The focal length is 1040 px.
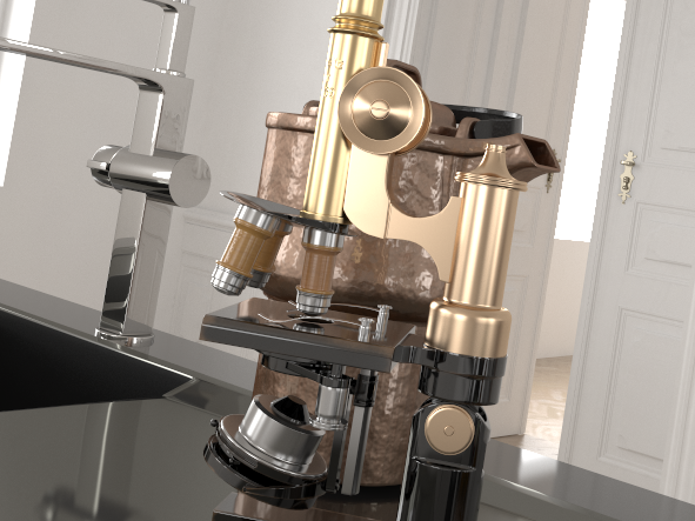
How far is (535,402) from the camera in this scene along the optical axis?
18.4 ft

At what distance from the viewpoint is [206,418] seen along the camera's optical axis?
838 mm

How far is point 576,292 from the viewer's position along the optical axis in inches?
291

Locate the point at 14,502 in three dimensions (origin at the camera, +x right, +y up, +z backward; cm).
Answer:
(-18, -13, -60)

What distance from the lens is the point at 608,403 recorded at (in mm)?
3888

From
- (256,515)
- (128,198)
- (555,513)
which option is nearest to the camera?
(256,515)

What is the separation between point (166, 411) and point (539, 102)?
3.87 m

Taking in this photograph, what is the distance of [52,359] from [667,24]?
324cm

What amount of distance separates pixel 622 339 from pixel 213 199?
1789 millimetres

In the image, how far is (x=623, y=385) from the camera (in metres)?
3.86

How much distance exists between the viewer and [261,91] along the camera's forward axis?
14.1 feet

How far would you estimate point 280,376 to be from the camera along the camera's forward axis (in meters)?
0.70

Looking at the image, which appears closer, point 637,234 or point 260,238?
point 260,238

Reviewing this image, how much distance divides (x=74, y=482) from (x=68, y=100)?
3.55 m

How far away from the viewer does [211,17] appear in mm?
4424

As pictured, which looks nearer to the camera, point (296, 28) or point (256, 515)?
point (256, 515)

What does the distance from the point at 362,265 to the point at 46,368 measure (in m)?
0.51

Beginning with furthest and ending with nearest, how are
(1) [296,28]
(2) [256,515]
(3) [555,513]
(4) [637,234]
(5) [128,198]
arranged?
1. (1) [296,28]
2. (4) [637,234]
3. (5) [128,198]
4. (3) [555,513]
5. (2) [256,515]

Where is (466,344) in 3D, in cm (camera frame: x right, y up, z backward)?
(5, -4, -48)

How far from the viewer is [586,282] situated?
3.95m

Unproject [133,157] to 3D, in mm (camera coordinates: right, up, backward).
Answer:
(-211, 103, -1046)

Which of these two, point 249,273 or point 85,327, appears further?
point 85,327

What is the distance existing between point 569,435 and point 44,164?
87.3 inches
